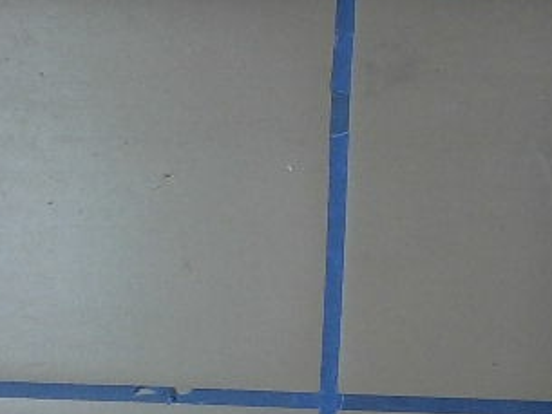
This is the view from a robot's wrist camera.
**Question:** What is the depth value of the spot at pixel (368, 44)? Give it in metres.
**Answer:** 0.443 m

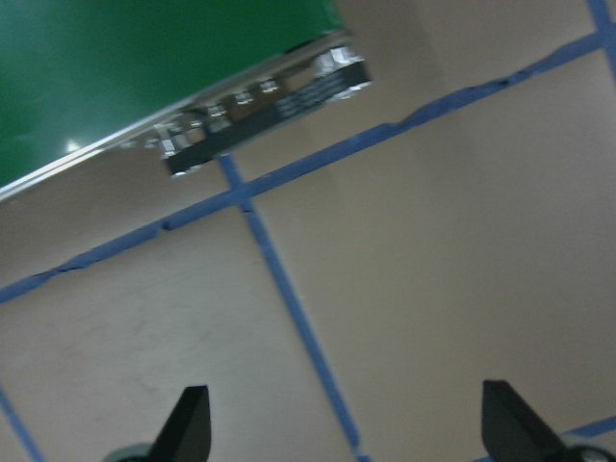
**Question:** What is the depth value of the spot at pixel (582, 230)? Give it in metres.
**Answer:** 0.283 m

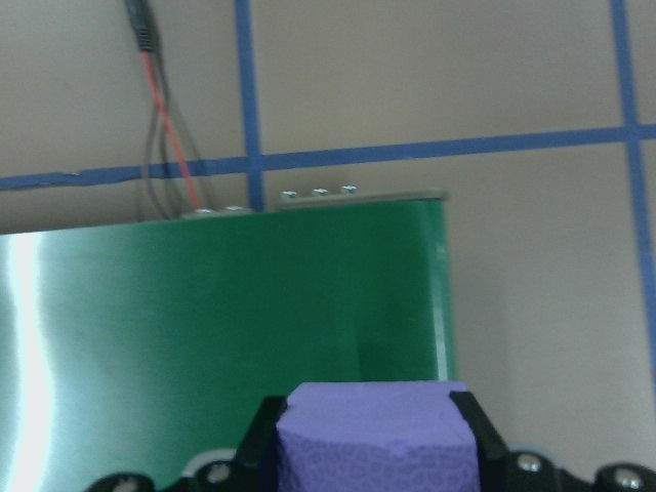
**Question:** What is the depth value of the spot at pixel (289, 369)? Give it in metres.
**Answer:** 0.219 m

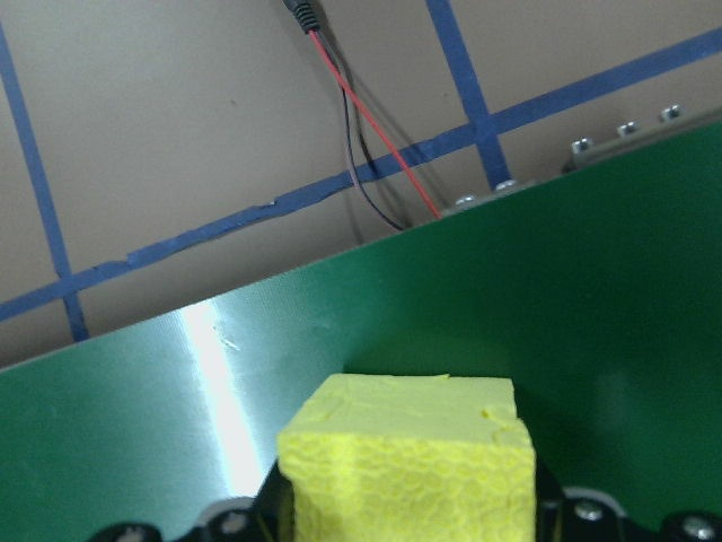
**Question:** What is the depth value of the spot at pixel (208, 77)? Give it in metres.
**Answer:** 0.274 m

